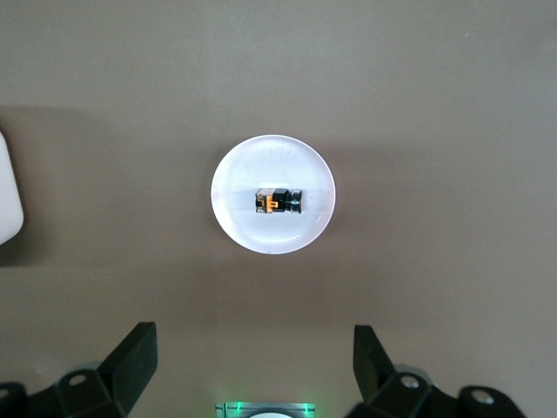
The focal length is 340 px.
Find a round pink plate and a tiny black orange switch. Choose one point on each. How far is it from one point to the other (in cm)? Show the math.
Round pink plate: at (230, 217), depth ≈ 52.8 cm
Tiny black orange switch: at (278, 200), depth ≈ 48.1 cm
Offset across the image ≈ 8.0 cm
Depth offset = 52.8 - 48.1 = 4.7 cm
Straight-line distance = √(offset across the image² + depth offset²) = √(8.0² + 4.7²) = 9.3 cm
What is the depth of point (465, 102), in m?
0.472
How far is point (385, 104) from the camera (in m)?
0.475
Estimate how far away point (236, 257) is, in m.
0.555
